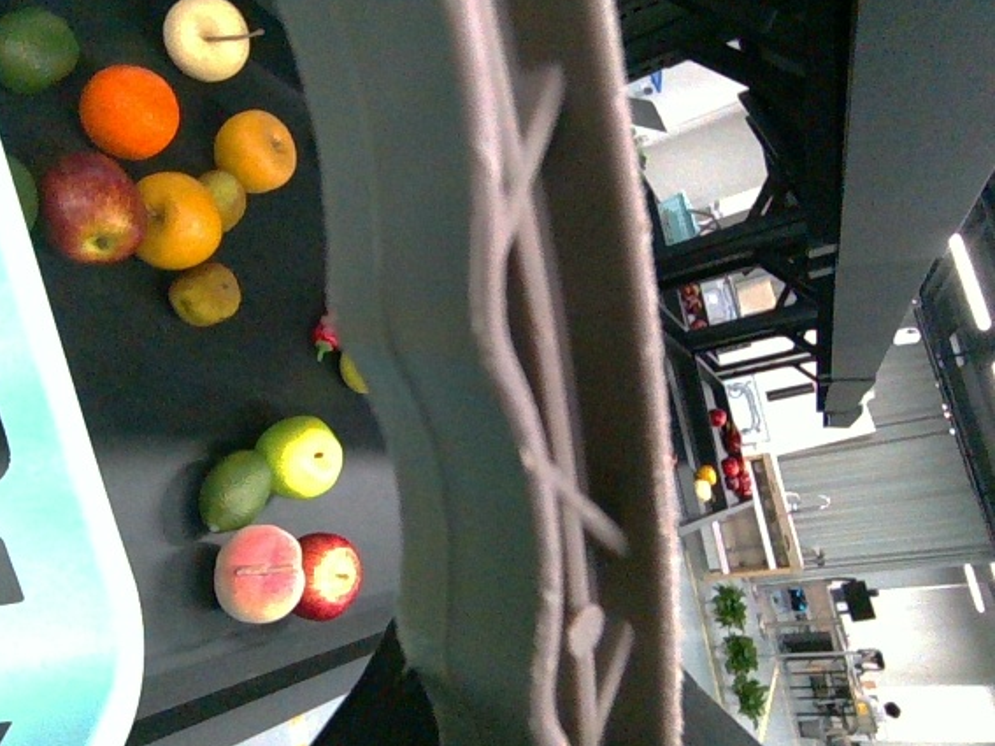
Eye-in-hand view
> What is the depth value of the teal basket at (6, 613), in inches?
~8.3 inches.
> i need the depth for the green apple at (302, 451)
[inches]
~25.2 inches.
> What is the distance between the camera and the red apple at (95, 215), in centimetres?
~50.5 centimetres.
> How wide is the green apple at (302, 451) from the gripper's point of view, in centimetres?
~7.0 centimetres.
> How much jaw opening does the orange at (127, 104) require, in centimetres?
~7.8 centimetres.
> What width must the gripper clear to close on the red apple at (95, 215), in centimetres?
~6.7 centimetres.
